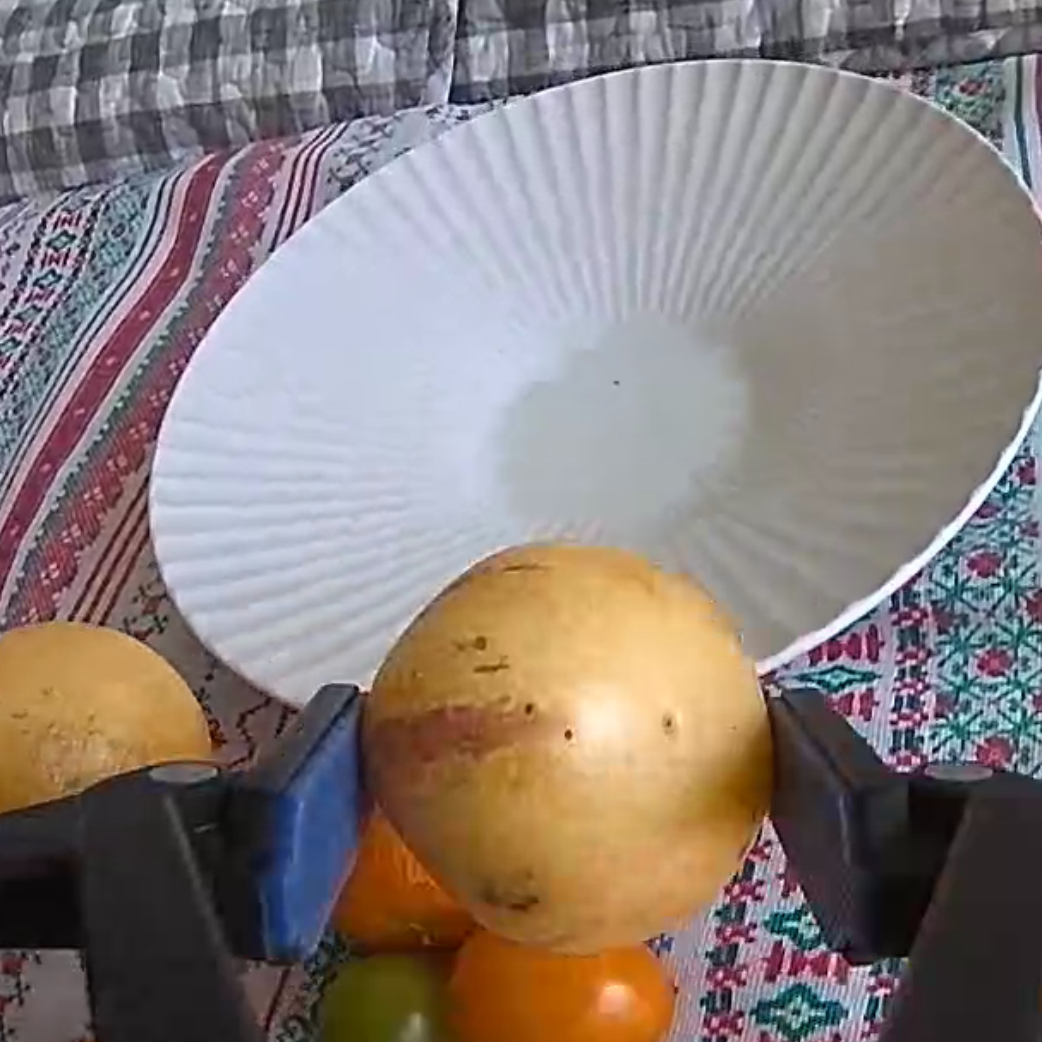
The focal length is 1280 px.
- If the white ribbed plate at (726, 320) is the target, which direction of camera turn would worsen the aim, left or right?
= left
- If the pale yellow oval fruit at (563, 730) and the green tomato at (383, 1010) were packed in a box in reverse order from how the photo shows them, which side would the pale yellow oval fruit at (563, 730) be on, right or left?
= left
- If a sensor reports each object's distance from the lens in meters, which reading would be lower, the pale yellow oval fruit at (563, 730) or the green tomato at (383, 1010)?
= the pale yellow oval fruit
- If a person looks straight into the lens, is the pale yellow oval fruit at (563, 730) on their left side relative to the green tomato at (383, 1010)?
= yes
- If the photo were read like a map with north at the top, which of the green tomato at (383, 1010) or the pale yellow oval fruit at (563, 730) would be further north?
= the pale yellow oval fruit
